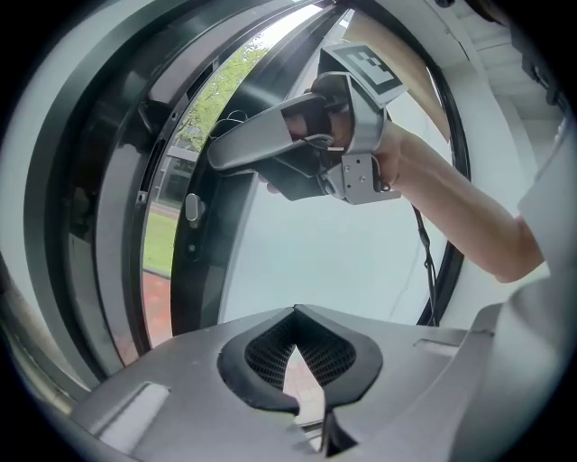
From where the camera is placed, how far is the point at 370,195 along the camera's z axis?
0.120 metres

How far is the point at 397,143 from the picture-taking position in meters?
0.107

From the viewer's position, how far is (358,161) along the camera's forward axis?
0.365 feet

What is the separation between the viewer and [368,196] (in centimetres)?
12.0

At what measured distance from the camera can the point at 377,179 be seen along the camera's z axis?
4.69 inches

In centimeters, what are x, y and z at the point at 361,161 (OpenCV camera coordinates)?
(6.6, -6.5, 11.0)

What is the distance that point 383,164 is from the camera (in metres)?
0.115

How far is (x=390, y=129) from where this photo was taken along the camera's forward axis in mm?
105

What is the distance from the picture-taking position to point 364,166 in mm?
112

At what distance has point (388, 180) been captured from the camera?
0.394 feet
